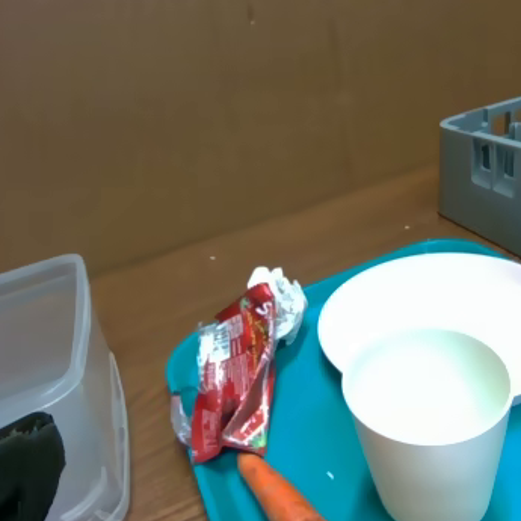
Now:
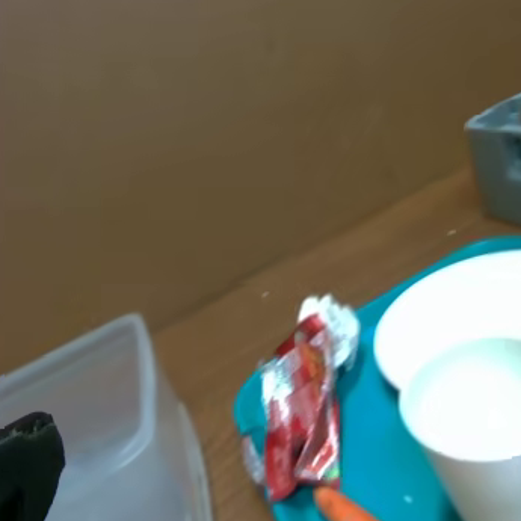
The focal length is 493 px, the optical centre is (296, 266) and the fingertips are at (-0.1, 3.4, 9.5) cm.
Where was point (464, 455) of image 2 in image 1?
[399, 438]
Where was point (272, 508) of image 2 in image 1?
[194, 468]
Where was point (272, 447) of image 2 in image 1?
[201, 409]
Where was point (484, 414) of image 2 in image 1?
[420, 402]
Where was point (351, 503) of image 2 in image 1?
[273, 472]
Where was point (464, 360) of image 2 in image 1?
[409, 347]
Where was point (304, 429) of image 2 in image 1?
[237, 395]
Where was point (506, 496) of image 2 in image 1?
[435, 481]
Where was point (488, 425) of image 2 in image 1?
[424, 412]
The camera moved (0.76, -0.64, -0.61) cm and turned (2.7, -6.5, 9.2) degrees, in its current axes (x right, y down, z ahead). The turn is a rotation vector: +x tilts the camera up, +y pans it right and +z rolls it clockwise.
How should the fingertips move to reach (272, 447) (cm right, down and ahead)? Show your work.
Match in image 1: (201, 409)
Lens distortion: small, but the parallax is too slight for a reliable depth
Depth ≈ 33.7 cm
Right of the camera = (x - centre x) × depth / focal length = (272 - 296) × 33.7 / 493 = -1.6 cm
Down from the camera = (y - centre y) × depth / focal length = (447 - 266) × 33.7 / 493 = 12.4 cm
Offset = (right, down, depth) - fingertips = (-1.6, 12.4, 33.7) - (-0.1, 3.4, 9.5) = (-1.5, 9.0, 24.2) cm
Would closing now pinch that exact spot? no
